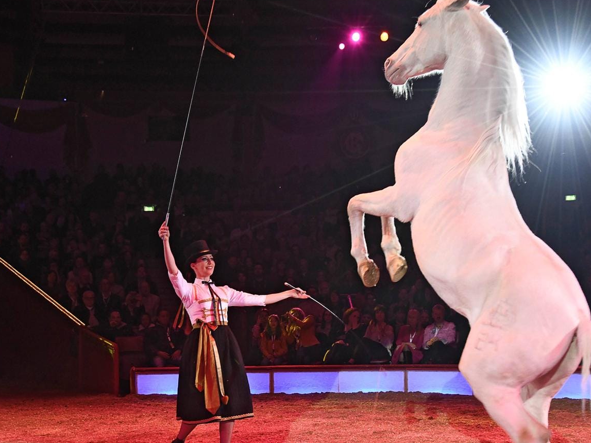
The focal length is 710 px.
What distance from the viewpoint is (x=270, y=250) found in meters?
12.6

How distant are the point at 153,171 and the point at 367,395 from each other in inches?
321

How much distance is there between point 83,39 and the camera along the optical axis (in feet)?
55.4

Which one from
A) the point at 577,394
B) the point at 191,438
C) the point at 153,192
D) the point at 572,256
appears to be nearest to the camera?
the point at 191,438

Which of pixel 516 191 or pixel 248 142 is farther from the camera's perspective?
pixel 248 142

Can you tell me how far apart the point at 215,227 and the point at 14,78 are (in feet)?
22.5

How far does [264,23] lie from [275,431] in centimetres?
1126

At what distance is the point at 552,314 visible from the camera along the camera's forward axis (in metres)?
2.86

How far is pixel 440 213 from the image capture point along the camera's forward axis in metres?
3.22

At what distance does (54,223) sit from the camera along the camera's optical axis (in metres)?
13.6

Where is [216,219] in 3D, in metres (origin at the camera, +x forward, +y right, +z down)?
(13.57, -1.51, -0.03)

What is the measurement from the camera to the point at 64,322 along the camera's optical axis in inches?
418

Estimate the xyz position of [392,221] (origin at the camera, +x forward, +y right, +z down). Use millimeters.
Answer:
(3708, 514, -1)

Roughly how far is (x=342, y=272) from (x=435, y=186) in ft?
28.5

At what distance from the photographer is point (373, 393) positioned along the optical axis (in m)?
9.11

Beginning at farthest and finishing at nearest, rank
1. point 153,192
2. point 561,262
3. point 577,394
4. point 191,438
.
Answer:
point 153,192, point 577,394, point 191,438, point 561,262

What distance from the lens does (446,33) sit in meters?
3.53

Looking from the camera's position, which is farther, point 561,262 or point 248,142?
point 248,142

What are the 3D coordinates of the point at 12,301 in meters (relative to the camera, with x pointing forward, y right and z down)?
(11.81, -4.64, 1.32)

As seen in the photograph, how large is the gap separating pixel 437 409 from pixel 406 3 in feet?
33.1

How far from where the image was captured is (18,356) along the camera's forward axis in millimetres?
11784

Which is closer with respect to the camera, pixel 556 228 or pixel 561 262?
pixel 561 262

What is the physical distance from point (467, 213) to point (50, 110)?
14960 millimetres
